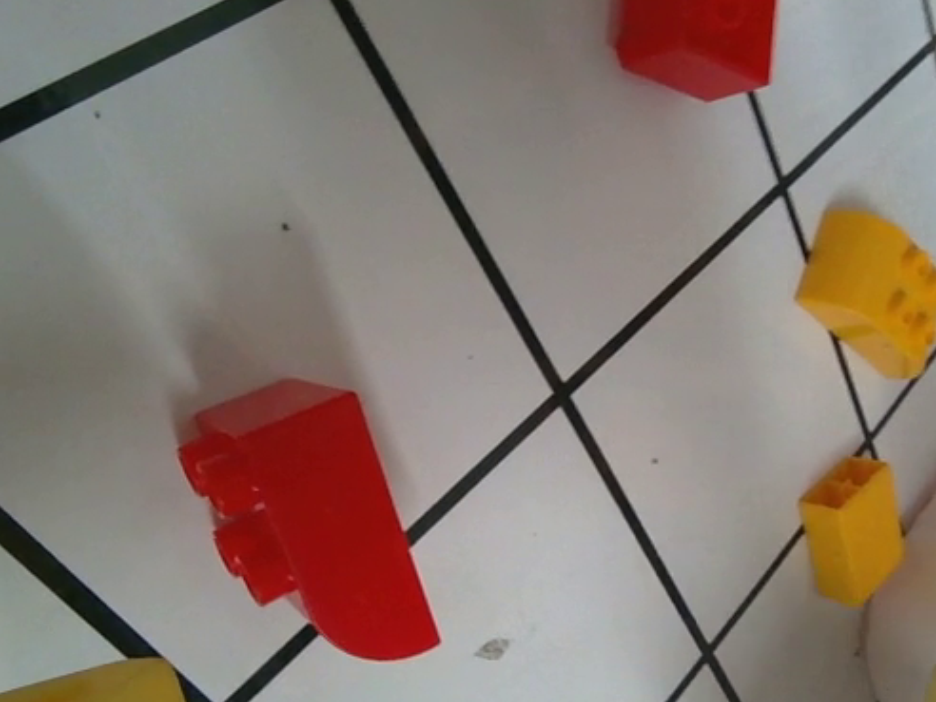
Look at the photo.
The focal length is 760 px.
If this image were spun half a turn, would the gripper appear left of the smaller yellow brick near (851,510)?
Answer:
no
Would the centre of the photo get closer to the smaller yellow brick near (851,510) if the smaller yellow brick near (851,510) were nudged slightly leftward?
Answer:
yes
